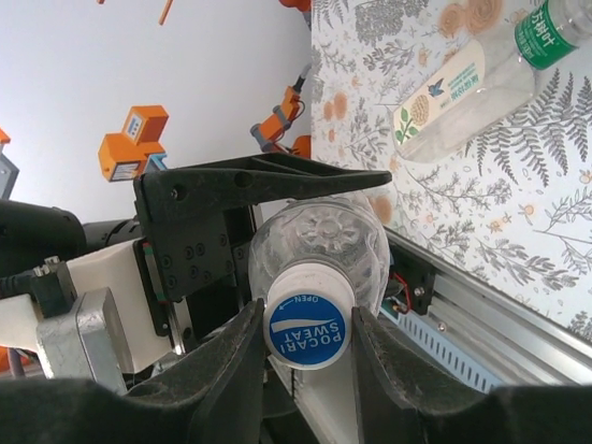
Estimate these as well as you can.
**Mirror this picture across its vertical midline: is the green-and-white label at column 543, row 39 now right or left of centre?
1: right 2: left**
2

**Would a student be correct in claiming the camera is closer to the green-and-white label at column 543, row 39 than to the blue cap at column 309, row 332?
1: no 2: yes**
1

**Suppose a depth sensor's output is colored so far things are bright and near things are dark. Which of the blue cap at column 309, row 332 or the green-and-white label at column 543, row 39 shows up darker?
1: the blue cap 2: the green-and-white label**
1

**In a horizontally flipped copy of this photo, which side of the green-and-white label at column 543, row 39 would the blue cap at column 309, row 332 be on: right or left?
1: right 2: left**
1

